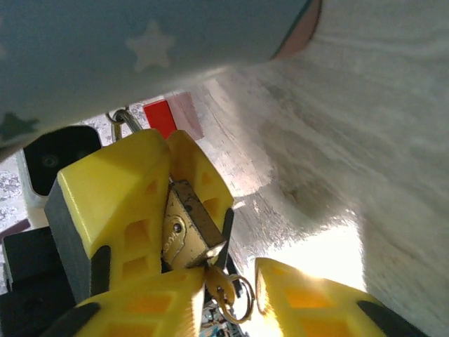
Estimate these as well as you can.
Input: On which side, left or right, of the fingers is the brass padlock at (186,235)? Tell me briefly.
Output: With respect to the fingers, the brass padlock at (186,235) is located on the left.
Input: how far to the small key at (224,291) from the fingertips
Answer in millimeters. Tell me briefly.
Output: The gap between the jaw tips and the small key at (224,291) is about 7 millimeters.
